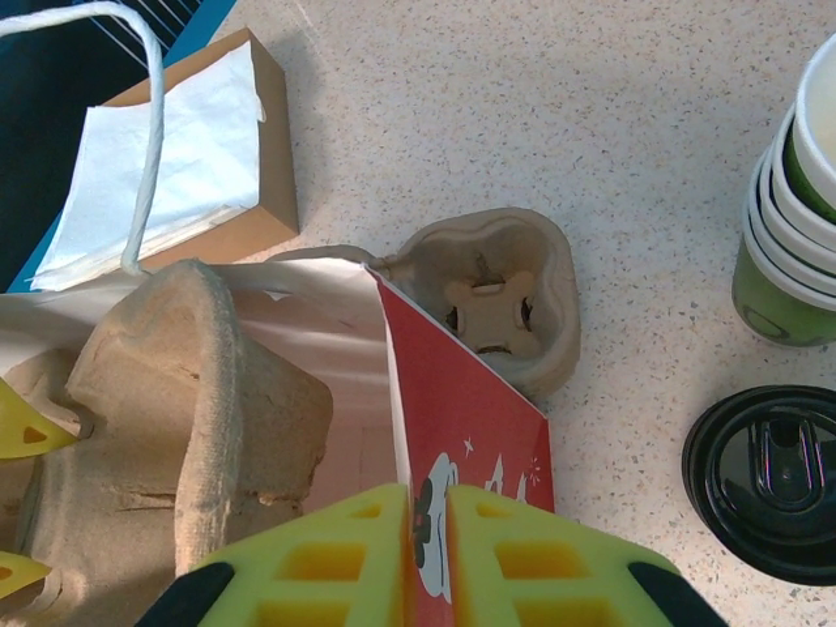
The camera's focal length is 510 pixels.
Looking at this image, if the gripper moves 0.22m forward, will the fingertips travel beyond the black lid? Yes
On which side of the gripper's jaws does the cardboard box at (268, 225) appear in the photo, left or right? left
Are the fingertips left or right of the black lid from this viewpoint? left
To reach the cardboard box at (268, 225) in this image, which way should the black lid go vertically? up
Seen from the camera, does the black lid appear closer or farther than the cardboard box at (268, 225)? closer
